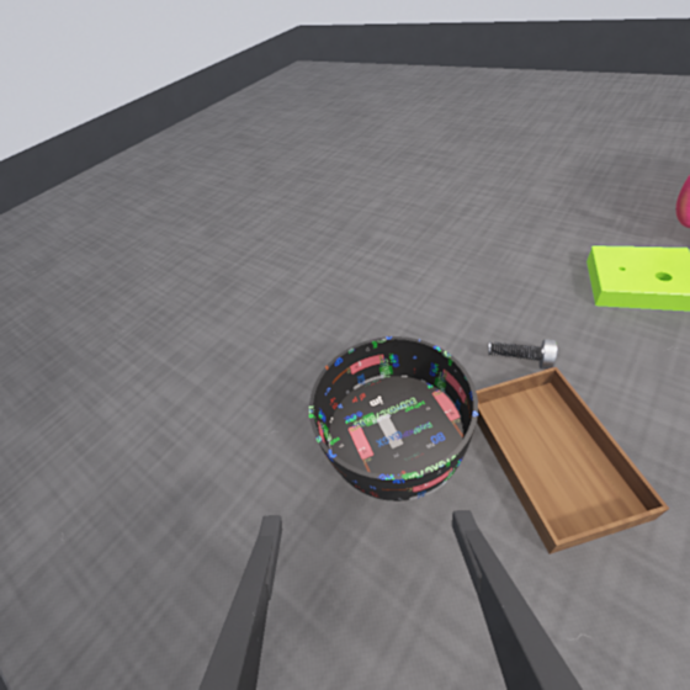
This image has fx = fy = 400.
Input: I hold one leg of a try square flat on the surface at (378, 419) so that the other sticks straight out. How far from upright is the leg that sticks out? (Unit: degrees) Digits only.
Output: 0
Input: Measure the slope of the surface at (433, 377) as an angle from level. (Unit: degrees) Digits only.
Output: 82
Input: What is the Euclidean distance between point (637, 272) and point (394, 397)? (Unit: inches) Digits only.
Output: 7.7
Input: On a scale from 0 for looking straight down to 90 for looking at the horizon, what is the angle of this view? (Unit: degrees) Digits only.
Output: 42
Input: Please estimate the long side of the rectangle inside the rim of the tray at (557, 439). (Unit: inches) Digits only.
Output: 3.3
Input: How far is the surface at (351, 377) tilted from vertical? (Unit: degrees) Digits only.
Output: 7
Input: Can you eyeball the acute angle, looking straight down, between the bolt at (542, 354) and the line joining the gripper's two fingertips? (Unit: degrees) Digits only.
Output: 18
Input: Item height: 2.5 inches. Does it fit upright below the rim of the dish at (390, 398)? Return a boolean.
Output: False
